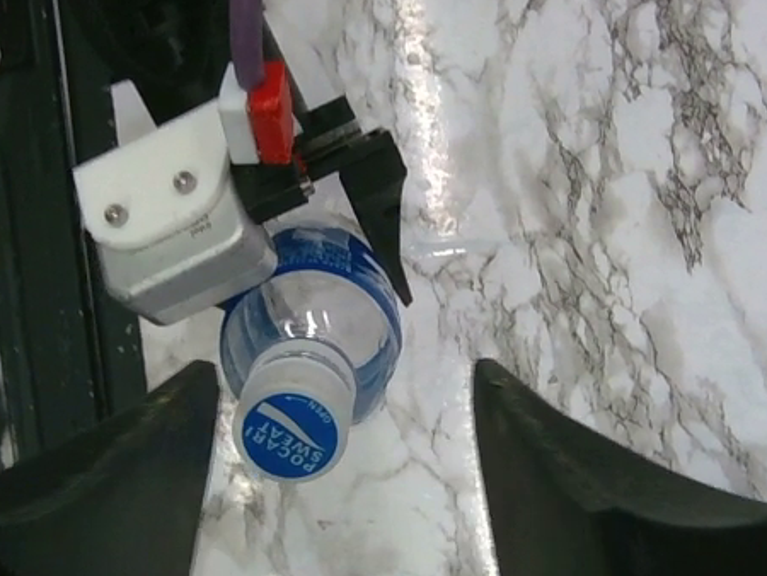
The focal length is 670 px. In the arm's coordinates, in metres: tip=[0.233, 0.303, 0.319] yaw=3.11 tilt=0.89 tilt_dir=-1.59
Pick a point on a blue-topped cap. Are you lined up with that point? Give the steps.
Blue-topped cap: pixel (292, 432)
Where the gripper would land if lowered straight down: (351, 358)
Gap right in the picture ≈ -0.013 m
Gap up in the picture ≈ -0.016 m
Picture right, in the arm's axes = (cos(yaw), sin(yaw)) = (cos(3.11), sin(3.11)) = (-1.000, 0.032)
Picture up, in the arm's axes = (-sin(yaw), cos(yaw)) = (-0.032, -1.000)
Move = gap right × picture right + gap up × picture up = -0.013 × (-1.000, 0.032) + (-0.016) × (-0.032, -1.000) = (0.014, 0.016) m
Goal = tip + move = (0.233, 0.303) + (0.014, 0.016) = (0.247, 0.319) m
Length of the move = √(0.014² + 0.016²) = 0.021 m
Lined up (within 0.02 m)? 0.021 ≥ 0.02, so no
